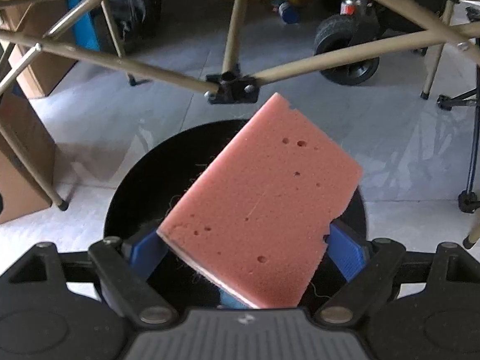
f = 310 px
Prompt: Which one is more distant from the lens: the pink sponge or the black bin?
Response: The black bin

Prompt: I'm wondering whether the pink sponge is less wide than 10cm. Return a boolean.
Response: True

